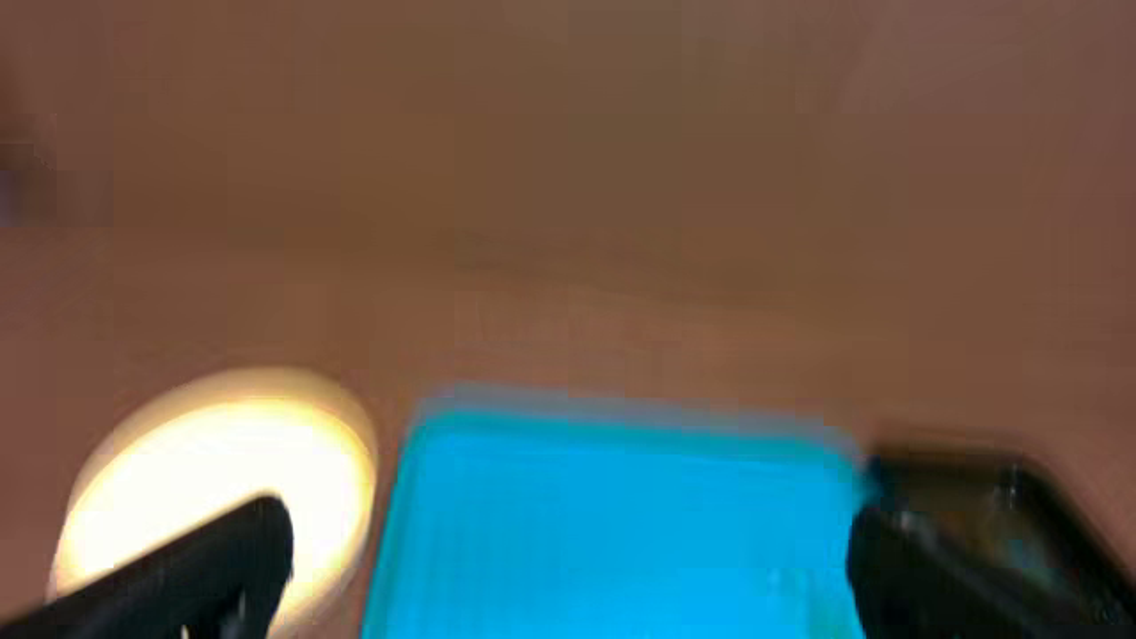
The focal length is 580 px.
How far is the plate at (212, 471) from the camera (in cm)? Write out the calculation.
Real size ≈ 21.1 cm
Opposite edges: (81, 468), (372, 516)
Apparent size = √((372 - 81)² + (516 - 468)²) = 295 px
Distance from the camera = focal length · real size / apparent size = 580 · 21.1 / 295 = 41.5 cm
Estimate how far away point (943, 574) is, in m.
0.07
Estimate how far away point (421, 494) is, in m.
0.45
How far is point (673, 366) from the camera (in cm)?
62.3
